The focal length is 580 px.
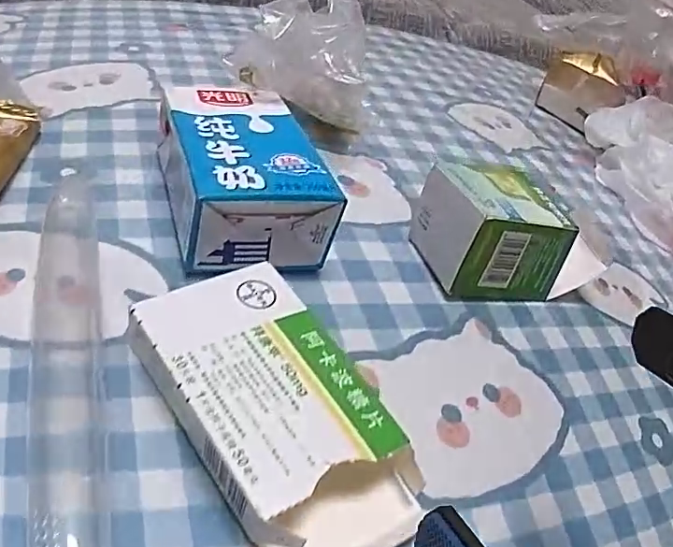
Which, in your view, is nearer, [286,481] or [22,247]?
[286,481]

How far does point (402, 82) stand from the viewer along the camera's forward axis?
0.51 m

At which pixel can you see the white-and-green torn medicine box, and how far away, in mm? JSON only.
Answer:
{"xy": [270, 413], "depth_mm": 179}

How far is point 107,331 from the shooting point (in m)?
0.21

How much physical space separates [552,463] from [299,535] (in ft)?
0.43

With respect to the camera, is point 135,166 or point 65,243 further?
point 135,166

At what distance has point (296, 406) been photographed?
0.603 feet

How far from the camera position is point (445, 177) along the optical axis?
28.2 cm

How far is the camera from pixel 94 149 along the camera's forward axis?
302 millimetres

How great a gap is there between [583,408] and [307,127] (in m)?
0.24

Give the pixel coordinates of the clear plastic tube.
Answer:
(67, 404)

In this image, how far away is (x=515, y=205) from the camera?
281mm

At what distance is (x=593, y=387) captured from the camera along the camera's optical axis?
27.8 cm

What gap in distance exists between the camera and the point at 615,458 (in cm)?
24.7

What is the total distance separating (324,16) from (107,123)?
14.8 cm

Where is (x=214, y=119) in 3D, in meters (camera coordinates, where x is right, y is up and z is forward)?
(-0.057, 0.078, 0.275)

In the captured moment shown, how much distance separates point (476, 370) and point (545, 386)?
0.04 metres

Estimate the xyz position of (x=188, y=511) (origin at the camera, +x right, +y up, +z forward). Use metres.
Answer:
(-0.045, -0.076, 0.168)

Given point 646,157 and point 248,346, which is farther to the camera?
point 646,157
